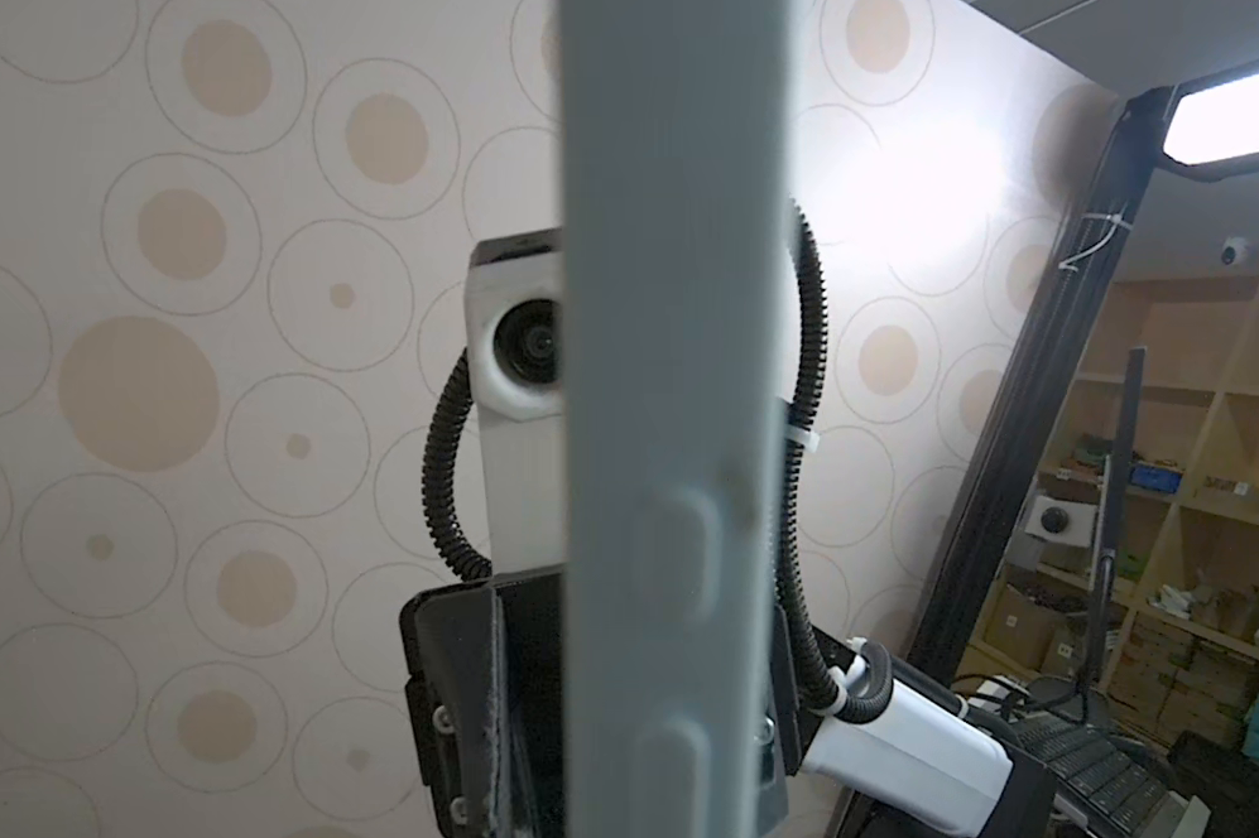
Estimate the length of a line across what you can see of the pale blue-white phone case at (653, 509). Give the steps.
Physical span ≈ 1.2 cm
Opposite edges: (566, 507), (775, 512)
Span in the image = √((775 - 566)² + (512 - 507)²) = 209 px
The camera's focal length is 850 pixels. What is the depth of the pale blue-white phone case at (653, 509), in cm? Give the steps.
Depth = focal length × physical span / span in the image = 850 × 1.2 / 209 = 4.9 cm
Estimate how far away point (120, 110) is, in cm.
58.3
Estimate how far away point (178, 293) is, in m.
0.613
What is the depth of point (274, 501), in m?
0.655
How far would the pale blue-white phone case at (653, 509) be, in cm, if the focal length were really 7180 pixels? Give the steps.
Depth = focal length × physical span / span in the image = 7180 × 1.2 / 209 = 41.2 cm
